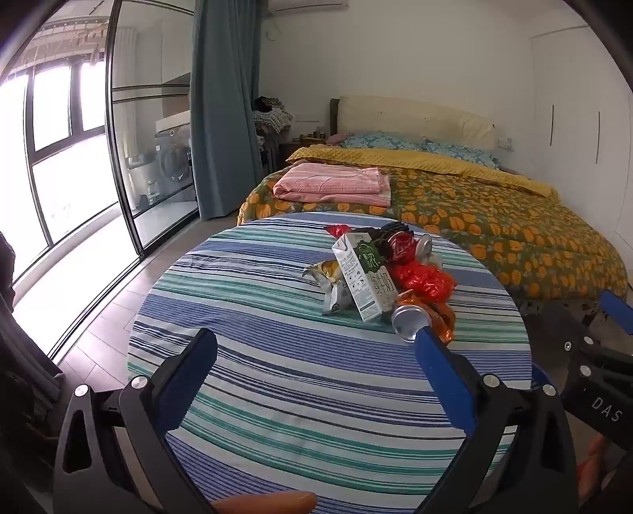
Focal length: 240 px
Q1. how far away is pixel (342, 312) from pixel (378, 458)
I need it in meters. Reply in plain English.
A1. Between pixel (378, 458) and pixel (342, 312), the distance is 0.21 m.

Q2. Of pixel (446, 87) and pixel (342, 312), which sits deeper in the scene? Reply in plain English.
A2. Of pixel (446, 87) and pixel (342, 312), the more remote from the camera is pixel (446, 87).

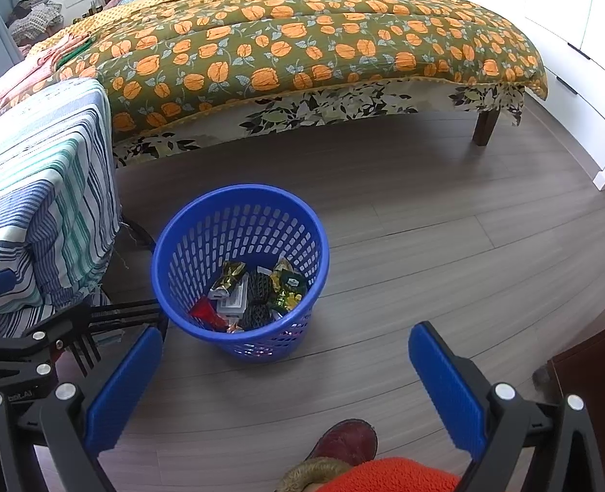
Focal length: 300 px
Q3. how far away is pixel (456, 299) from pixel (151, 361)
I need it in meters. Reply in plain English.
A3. Between pixel (151, 361) and pixel (456, 299), the distance is 0.66 m.

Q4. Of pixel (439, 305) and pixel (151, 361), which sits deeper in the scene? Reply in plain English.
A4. Of pixel (439, 305) and pixel (151, 361), the more remote from the camera is pixel (439, 305).

